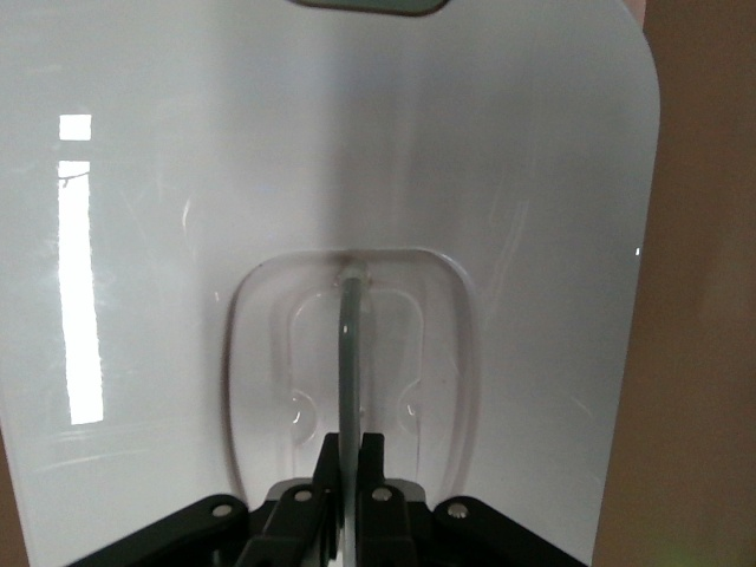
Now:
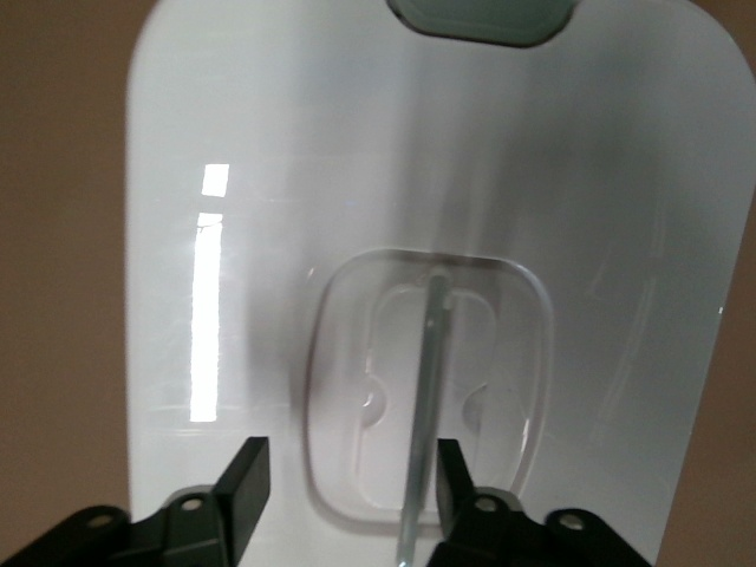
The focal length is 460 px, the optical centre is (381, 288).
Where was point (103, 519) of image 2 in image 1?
on the gripper
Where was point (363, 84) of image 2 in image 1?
out of view
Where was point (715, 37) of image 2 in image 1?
out of view
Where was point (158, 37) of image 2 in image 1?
out of view
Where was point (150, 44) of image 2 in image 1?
out of view
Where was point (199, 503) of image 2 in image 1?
on the gripper
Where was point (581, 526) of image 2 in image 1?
on the gripper
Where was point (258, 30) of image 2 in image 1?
out of view
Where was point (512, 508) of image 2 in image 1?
on the gripper
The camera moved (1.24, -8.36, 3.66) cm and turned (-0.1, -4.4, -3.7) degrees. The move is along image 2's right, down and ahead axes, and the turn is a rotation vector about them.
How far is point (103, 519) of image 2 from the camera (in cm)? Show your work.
Match in image 1: it moves with the camera, so can't triangulate
Estimated depth ~ 10.4 cm
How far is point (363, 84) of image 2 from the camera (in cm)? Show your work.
Match in image 1: out of view, so can't triangulate
Estimated depth ~ 16.5 cm
